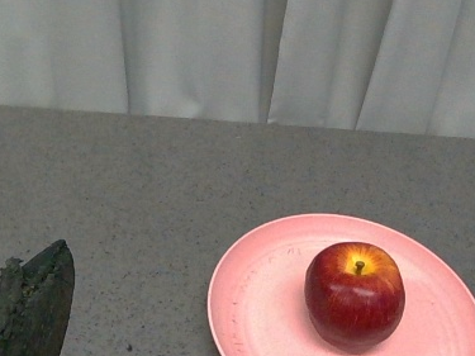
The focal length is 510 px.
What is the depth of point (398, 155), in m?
0.675
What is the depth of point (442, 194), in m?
0.606
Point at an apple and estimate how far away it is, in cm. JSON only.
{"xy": [352, 286], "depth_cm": 37.1}
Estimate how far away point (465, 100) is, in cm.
69.4
